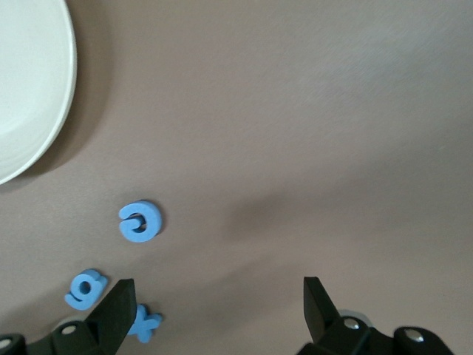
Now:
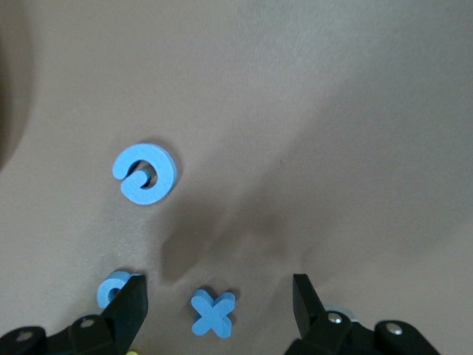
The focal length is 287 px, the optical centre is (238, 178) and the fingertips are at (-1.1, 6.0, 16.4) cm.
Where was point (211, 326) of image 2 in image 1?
[137, 332]
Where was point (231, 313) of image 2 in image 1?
[154, 329]
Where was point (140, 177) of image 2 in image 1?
[135, 223]
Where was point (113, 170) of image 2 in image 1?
[119, 212]
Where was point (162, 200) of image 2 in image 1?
[144, 242]
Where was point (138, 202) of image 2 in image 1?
[127, 237]
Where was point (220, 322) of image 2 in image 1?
[144, 332]
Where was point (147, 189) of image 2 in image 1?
[136, 232]
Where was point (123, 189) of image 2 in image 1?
[120, 225]
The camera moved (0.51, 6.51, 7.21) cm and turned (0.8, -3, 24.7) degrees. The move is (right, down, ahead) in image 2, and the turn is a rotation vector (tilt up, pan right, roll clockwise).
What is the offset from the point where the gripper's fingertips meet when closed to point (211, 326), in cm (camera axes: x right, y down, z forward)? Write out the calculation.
Same point in image 1: (137, 332)
Lens distortion: small
Without the rotation = (137, 332) rotated by (-0.8, 3, -24.7) degrees = (226, 360)
Parallax in y = 360 - 326 = 34 px
Pixels from centre = 360 - 178 = 182 px
Depth = (focal length * move down - pixels from centre * move ahead) / parallax = (287 * 6.51 - 182 * 7.21) / 34 = (1868.37 - 1312.22) / 34 = 556.15 / 34 = 16.4 cm
Right of the camera = (x - centre x) * depth / focal length = (211 - 238) * 16.4 / 287 = -1.5 cm
Down from the camera = (y - centre y) * depth / focal length = (326 - 178) * 16.4 / 287 = 8.5 cm
Offset = (right, down, depth) - fingertips = (-1.5, 8.5, 16.4) - (-1.1, 6.0, 16.4) = (-0.4, 2.5, 0.0) cm
Is that point where the fingertips would close? no
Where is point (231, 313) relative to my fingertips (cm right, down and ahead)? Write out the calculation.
Same point in image 1: (154, 329)
Lens distortion: small
Without the rotation = (154, 329) rotated by (-0.8, 3, -24.7) degrees = (240, 351)
Parallax in y = 351 - 313 = 38 px
Pixels from centre = 351 - 178 = 173 px
Depth = (focal length * move down - pixels from centre * move ahead) / parallax = (287 * 6.51 - 173 * 7.21) / 38 = (1868.37 - 1247.33) / 38 = 621.04 / 38 = 16.3 cm
Right of the camera = (x - centre x) * depth / focal length = (231 - 238) * 16.3 / 287 = -0.4 cm
Down from the camera = (y - centre y) * depth / focal length = (313 - 178) * 16.3 / 287 = 7.7 cm
Offset = (right, down, depth) - fingertips = (-0.4, 7.7, 16.3) - (-1.1, 6.0, 16.4) = (0.7, 1.7, -0.1) cm
Is that point where the fingertips would close? maybe
